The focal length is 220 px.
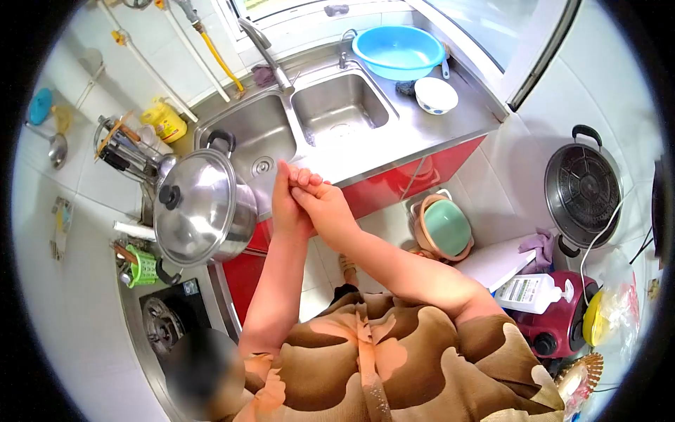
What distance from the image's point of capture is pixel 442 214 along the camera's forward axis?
1.14 m

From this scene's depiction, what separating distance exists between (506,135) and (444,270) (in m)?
0.69

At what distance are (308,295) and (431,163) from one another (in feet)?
3.48

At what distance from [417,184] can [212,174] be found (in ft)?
3.75

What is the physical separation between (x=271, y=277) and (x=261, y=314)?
6.0 cm

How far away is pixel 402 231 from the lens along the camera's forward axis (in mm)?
1315

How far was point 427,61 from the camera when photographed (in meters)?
0.65

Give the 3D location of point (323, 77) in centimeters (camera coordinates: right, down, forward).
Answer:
(-7.5, -52.2, 74.3)

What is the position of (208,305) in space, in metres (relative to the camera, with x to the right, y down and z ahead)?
(-0.400, 0.287, 0.510)

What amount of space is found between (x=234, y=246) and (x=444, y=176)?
3.921ft

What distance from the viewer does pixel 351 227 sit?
0.30 meters

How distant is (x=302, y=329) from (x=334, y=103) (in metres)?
0.87

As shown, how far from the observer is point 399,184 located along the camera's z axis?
1.28 metres

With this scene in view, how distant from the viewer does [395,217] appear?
49.83 inches

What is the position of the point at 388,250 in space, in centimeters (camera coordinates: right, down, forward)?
(6.3, 5.6, 28.9)

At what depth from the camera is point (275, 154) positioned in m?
0.94

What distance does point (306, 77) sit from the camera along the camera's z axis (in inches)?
29.24

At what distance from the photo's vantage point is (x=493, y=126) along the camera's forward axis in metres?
0.66
